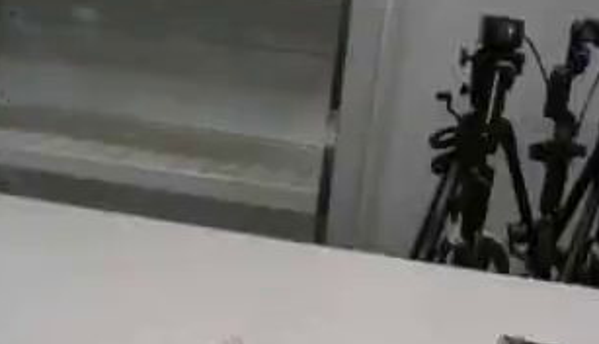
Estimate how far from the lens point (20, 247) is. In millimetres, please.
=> 591 mm.
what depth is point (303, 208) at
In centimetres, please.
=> 111 cm.
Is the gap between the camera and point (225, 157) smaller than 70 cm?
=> No.
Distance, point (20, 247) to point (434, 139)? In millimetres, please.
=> 918 mm.
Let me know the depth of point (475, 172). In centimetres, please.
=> 107 cm.
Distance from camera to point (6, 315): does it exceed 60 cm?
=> No.
